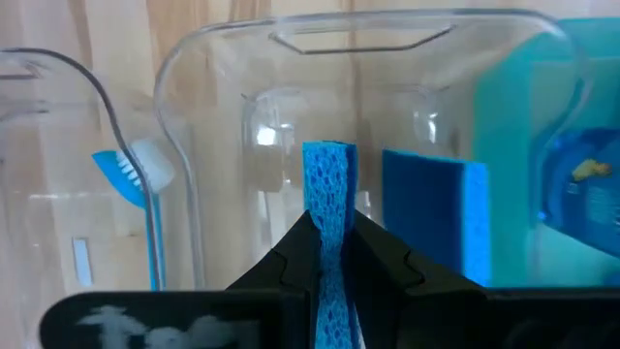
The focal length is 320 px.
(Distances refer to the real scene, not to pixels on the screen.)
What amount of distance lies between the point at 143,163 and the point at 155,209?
50 millimetres

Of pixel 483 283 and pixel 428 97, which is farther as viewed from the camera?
pixel 428 97

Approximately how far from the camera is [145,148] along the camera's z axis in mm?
207

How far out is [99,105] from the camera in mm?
227

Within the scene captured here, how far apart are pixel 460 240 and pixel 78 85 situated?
0.27 metres

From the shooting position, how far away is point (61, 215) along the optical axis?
238 millimetres

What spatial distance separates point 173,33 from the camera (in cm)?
22.1

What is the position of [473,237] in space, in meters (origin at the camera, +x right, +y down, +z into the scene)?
(0.067, 0.027, 0.127)

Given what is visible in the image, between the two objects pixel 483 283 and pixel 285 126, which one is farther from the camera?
pixel 285 126

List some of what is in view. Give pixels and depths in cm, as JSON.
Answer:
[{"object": "blue sponge", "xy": [329, 189], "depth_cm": 9.0}]

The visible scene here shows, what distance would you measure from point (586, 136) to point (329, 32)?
0.578 feet

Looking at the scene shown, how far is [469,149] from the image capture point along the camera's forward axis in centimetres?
22.9

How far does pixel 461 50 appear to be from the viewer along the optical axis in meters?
0.22

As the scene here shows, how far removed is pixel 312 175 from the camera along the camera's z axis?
91mm

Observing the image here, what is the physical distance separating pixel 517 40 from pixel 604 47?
61mm

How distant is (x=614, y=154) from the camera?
170 millimetres

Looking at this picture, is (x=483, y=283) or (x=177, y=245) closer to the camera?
(x=483, y=283)

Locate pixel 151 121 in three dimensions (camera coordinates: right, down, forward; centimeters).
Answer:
(-11.5, -3.7, 22.9)
